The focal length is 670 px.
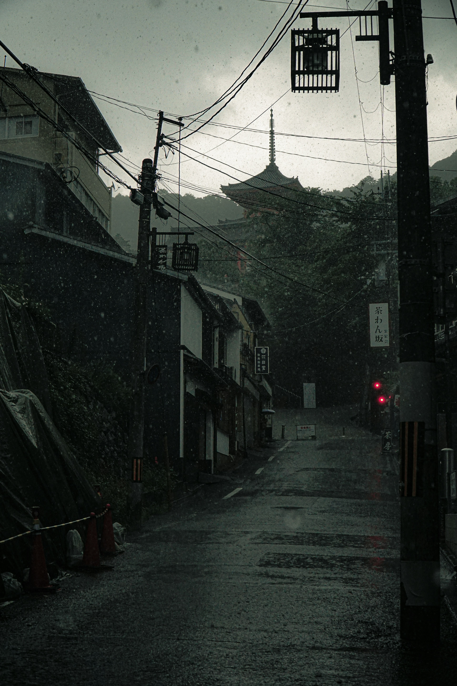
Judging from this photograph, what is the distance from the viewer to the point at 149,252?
20641mm

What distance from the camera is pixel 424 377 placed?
6.32 m

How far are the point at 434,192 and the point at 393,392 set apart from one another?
1782cm

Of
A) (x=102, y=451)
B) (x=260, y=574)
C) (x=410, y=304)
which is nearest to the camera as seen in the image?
(x=410, y=304)

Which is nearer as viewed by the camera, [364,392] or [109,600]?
[109,600]

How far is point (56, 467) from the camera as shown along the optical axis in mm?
10867

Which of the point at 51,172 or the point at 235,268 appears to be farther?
the point at 235,268

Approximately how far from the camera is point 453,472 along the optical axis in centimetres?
1084

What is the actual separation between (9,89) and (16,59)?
17.5m

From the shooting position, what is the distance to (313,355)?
65.4m

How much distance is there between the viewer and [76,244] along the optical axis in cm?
2428

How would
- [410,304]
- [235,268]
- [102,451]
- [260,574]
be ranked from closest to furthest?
[410,304]
[260,574]
[102,451]
[235,268]

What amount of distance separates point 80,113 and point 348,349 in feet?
132

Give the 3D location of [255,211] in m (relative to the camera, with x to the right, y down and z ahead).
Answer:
(2.44, -11.76, 59.66)

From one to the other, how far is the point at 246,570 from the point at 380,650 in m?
4.06

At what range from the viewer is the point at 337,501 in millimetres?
20250

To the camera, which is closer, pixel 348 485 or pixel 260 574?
pixel 260 574

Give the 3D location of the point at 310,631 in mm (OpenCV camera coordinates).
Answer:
(798, 2809, 6477)

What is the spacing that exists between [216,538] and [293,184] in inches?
2336

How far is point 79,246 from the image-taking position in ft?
79.9

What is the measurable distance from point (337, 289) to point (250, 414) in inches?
488

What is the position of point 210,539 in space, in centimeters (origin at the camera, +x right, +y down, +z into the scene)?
(-34, 376, 1277)

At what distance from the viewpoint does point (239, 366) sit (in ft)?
132
